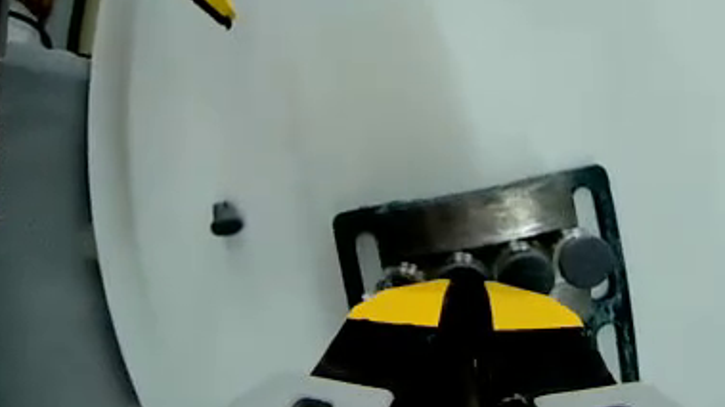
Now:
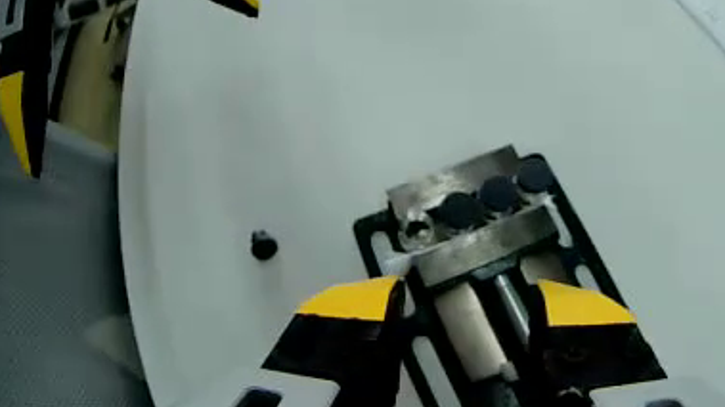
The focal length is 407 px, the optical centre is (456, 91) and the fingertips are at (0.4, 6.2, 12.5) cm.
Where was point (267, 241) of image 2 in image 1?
[232, 221]
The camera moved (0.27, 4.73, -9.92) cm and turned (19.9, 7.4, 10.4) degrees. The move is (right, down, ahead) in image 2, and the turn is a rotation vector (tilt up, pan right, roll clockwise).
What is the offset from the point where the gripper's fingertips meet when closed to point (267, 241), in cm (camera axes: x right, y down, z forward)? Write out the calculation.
Same point in image 1: (232, 221)
Lens distortion: significant, but it mostly cancels in the depth
Without the rotation = (232, 221) rotated by (-19.9, -7.4, -10.4) degrees = (144, 491)
Parallax in y = 491 − 241 = 250 px
Pixels from centre = 491 − 91 = 400 px
Depth = (focal length × move down − pixels from centre × move ahead) ÷ parallax = (407 × 4.73 − 400 × (-9.92)) ÷ 250 = (1925.11 − (-3968)) ÷ 250 = 5893.11 ÷ 250 = 23.6 cm
Right of the camera ≈ -12.6 cm
Down from the camera ≈ 10.0 cm
From the fingertips = (right, down, depth) − fingertips = (-12.6, 10.0, 23.6) − (0.4, 6.2, 12.5) = (-13.0, 3.8, 11.1) cm
Would the fingertips close on that exact spot? no
